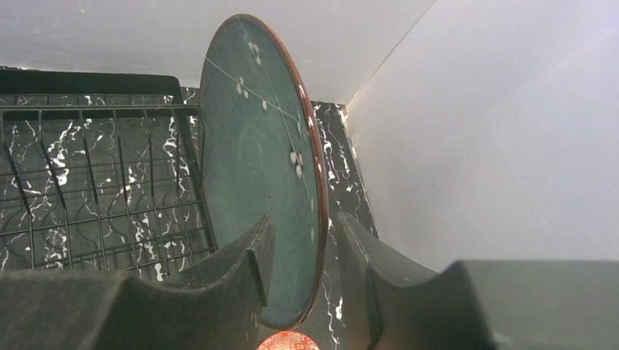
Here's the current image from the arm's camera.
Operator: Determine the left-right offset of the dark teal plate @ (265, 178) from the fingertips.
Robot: left by 2.1 cm
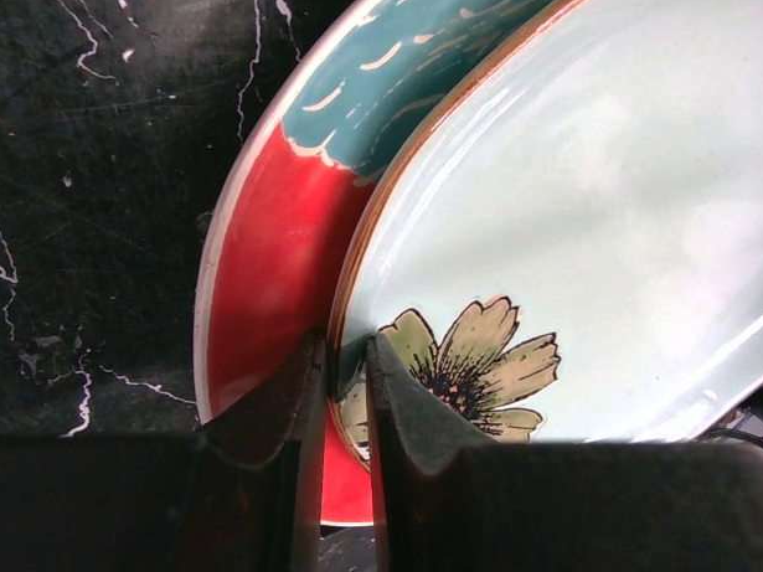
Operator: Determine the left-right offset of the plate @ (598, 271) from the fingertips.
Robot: right by 8.2 cm
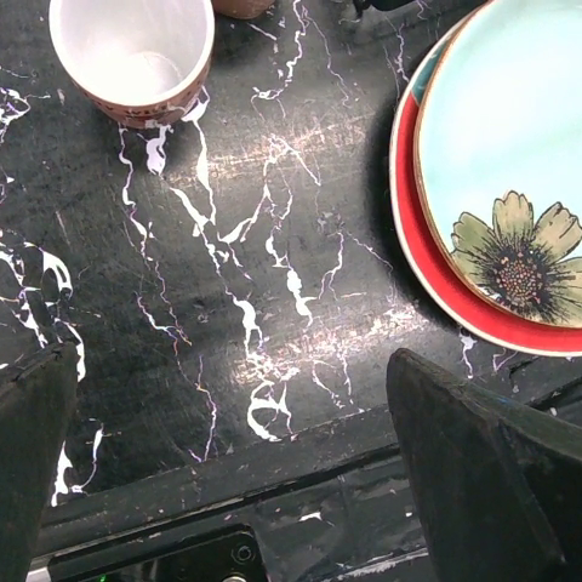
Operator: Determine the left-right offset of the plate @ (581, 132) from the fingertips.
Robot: right by 20.5 cm
